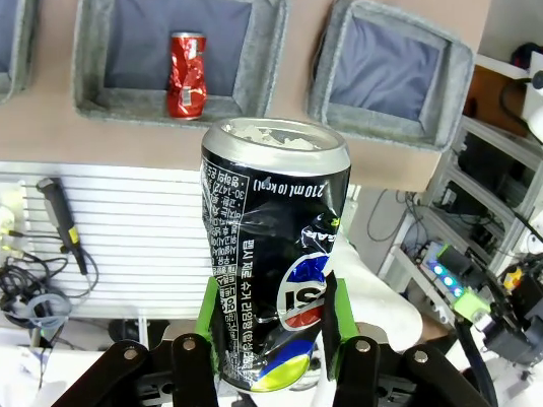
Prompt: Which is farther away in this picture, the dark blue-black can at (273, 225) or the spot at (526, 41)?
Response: the spot at (526, 41)

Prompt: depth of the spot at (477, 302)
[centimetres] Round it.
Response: 30 centimeters

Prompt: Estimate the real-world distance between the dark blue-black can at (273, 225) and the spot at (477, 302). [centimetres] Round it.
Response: 28 centimeters

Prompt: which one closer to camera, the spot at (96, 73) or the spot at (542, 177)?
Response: the spot at (96, 73)

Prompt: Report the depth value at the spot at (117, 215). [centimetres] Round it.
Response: 79 centimeters

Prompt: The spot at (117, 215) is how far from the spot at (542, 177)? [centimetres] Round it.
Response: 160 centimeters

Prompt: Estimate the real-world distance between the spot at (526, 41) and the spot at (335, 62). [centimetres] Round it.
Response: 201 centimeters

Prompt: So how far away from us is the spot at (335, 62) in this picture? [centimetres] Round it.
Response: 53 centimeters

